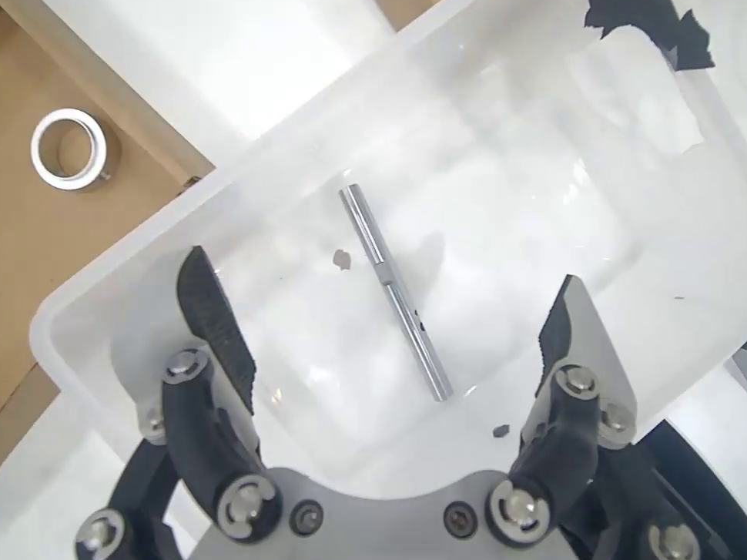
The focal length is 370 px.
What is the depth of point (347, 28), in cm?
23.7
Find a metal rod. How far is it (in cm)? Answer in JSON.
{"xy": [394, 293], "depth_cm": 24.2}
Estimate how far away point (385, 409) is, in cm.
25.3
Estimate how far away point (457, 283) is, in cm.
24.9
